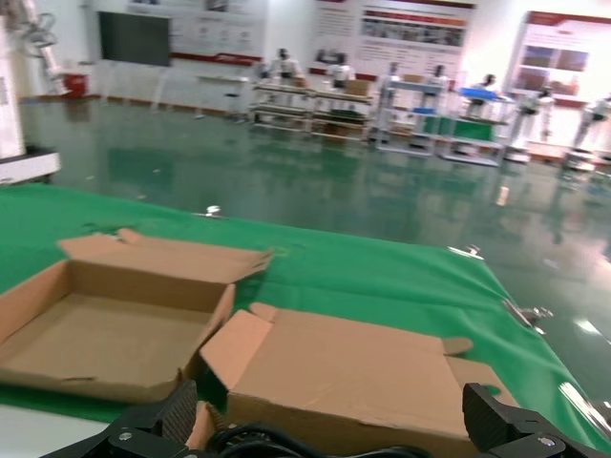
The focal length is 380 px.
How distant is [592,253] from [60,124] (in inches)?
258.79

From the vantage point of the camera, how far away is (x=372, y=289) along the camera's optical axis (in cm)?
65.3

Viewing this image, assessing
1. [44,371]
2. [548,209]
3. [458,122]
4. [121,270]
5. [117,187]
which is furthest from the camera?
[458,122]

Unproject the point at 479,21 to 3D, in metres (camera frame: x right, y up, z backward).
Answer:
(2.764, 3.377, -5.939)

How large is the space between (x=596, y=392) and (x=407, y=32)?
6.039 metres

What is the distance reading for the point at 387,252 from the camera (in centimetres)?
82.4

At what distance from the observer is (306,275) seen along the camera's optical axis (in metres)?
0.676

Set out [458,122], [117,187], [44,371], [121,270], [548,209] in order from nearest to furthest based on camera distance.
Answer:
[44,371] < [121,270] < [117,187] < [548,209] < [458,122]

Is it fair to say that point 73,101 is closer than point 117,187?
No

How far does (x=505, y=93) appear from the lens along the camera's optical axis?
20.181 feet

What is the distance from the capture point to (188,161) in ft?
14.635

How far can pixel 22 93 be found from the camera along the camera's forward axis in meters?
5.202

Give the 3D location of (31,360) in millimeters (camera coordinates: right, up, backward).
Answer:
(-302, -141, -404)

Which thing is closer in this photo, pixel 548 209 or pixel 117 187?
pixel 117 187

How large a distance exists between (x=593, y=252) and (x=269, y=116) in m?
5.225

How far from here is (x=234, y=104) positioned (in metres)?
6.784

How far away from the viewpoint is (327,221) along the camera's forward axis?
3305 mm

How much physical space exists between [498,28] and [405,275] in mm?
6816

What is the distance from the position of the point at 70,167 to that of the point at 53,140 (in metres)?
1.114

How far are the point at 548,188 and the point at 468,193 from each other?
1.607 metres

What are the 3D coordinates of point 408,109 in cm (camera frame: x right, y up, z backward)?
(168.5, 205.1, -624.9)

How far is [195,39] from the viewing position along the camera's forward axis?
6493 mm
